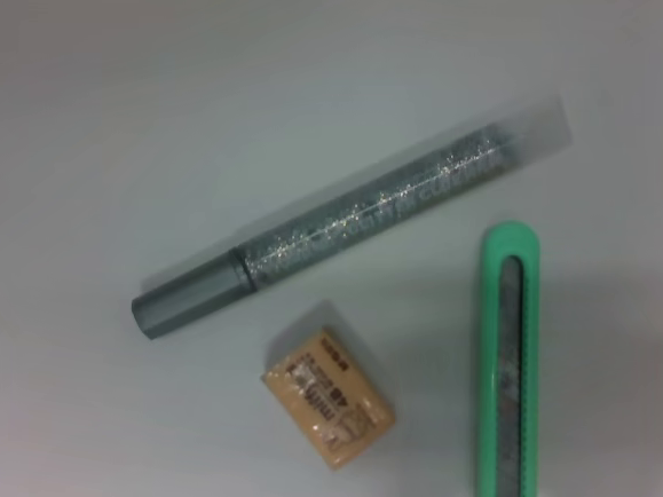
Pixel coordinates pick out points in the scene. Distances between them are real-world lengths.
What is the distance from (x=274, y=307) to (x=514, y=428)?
0.240 ft

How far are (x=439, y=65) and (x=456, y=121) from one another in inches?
0.68

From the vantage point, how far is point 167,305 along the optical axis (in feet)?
0.613

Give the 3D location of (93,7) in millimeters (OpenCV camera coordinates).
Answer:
(-70, -71, 205)

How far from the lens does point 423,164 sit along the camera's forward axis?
19.1cm

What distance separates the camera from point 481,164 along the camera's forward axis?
19.0 centimetres

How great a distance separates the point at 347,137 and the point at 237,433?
3.51 inches

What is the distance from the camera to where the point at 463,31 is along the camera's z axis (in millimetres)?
204

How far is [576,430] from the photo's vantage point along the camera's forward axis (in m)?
0.192

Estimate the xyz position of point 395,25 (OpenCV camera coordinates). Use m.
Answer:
(0.019, -0.065, 0.204)

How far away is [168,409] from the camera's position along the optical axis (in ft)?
0.634

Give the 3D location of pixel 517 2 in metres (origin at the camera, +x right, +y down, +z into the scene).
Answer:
(0.054, -0.072, 0.205)

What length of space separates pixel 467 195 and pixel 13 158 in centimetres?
13.1

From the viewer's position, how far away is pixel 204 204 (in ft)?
0.653

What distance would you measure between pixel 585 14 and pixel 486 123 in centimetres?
4.3

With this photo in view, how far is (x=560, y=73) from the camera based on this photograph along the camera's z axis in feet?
0.665

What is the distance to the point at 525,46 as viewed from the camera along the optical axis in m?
0.204

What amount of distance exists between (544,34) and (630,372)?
99 millimetres
